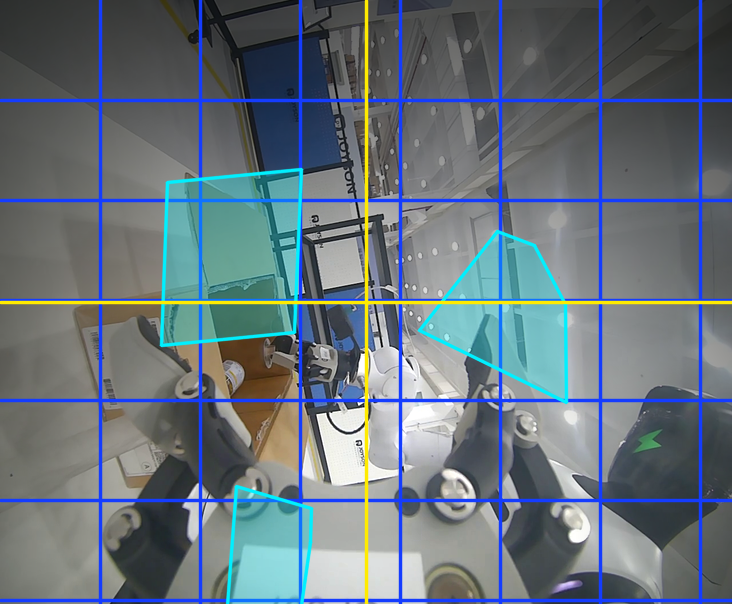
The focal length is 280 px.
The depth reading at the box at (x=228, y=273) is 0.34 meters.
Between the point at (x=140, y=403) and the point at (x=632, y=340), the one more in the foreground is the point at (x=140, y=403).
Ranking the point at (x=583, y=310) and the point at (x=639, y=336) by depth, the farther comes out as the point at (x=583, y=310).
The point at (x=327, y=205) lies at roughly 3.29 meters from the camera.
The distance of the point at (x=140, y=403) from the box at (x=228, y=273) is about 0.29 meters.
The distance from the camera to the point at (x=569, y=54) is 3.04 meters.
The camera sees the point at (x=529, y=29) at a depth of 3.31 meters.
